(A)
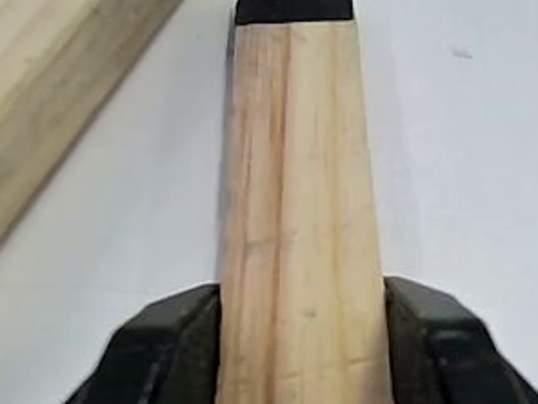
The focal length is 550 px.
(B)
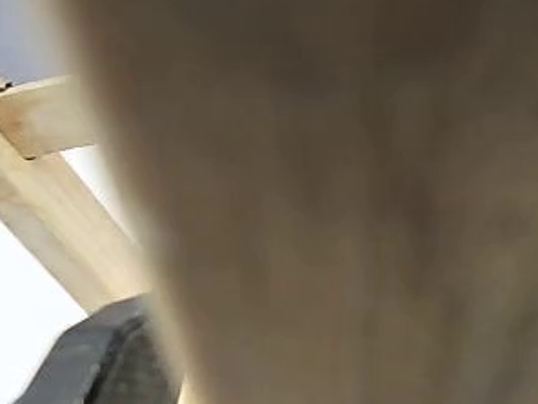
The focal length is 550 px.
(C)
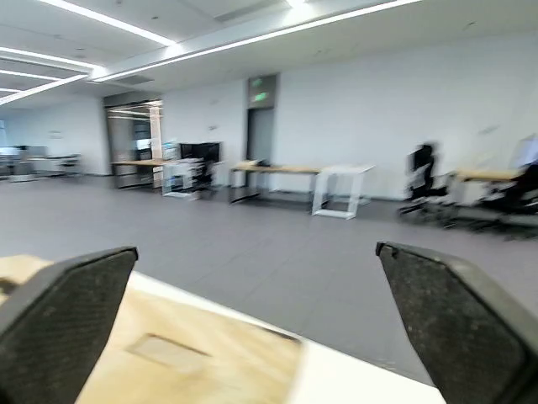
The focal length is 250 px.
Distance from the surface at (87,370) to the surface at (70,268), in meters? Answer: 0.029 meters.
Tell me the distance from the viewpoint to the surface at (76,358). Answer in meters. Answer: 0.064 meters.
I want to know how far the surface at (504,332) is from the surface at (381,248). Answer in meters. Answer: 0.053 meters.
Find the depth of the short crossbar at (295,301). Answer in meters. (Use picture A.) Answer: 0.091 meters.
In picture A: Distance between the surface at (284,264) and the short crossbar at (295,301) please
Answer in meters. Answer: 0.007 meters.
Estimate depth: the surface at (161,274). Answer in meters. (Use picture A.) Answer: 0.112 meters.
